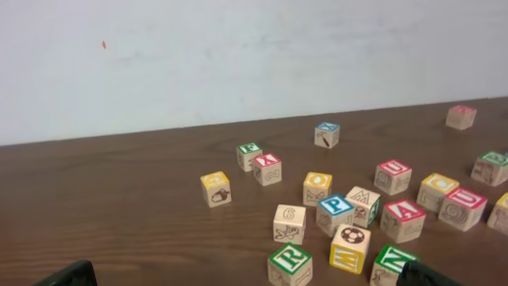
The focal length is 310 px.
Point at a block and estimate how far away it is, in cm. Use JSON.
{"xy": [290, 262], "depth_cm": 27.3}
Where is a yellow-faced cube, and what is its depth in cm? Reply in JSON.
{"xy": [216, 185], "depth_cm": 38.3}
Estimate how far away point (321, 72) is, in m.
0.58
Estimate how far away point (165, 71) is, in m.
0.56
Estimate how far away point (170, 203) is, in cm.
40.7
